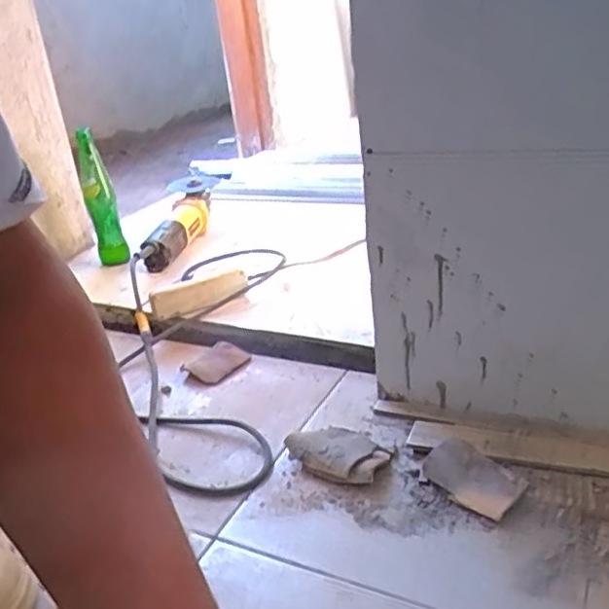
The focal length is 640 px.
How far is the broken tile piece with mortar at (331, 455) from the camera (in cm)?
64.3
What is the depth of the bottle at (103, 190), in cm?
110.9
